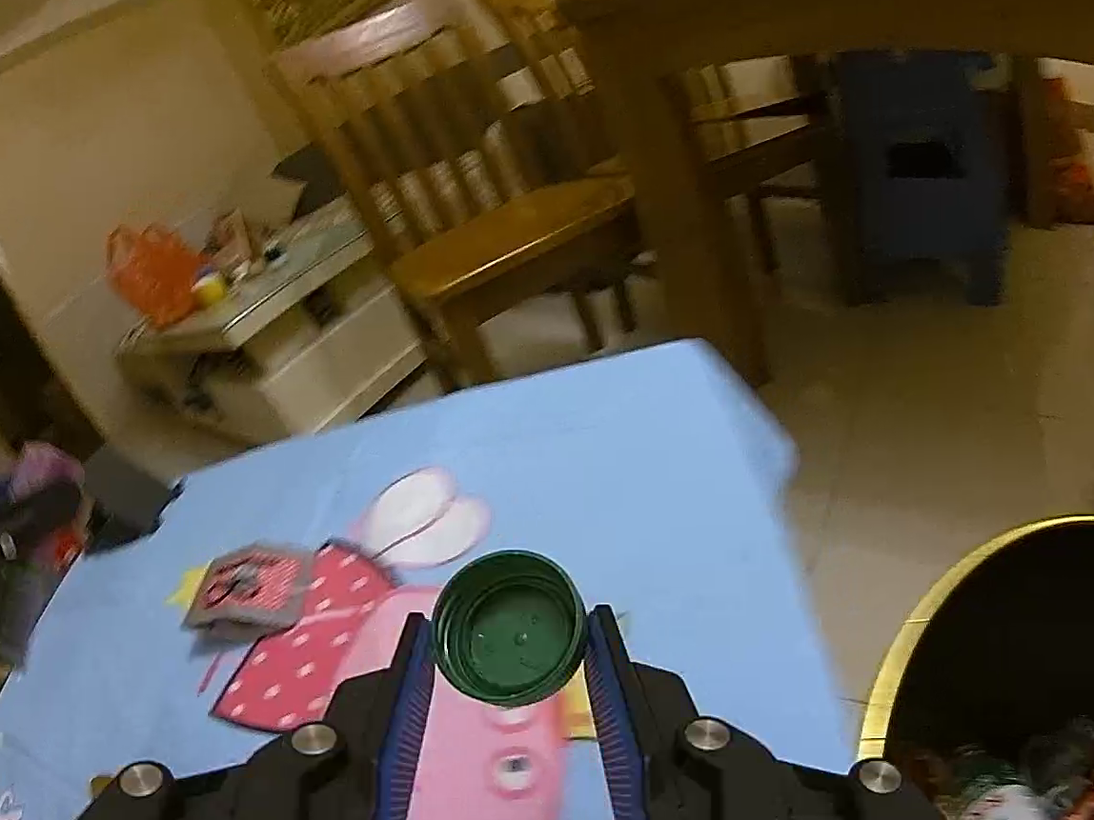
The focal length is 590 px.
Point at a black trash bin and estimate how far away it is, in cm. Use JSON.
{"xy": [894, 674], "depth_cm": 18.4}
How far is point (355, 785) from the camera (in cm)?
6.9
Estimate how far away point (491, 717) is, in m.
0.214
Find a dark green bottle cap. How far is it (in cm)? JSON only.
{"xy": [510, 641], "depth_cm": 11.8}
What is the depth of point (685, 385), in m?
0.331
